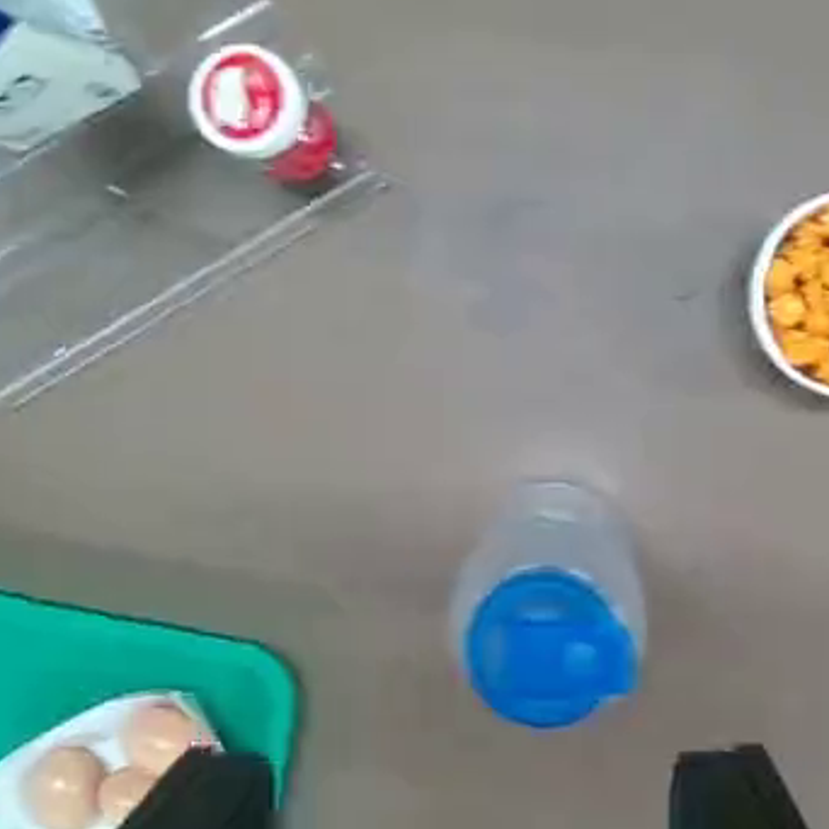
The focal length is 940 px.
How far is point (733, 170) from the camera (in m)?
0.586
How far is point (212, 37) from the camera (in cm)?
58.8
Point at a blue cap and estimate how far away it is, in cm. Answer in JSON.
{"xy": [549, 653], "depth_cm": 36.7}
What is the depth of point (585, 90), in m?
0.584
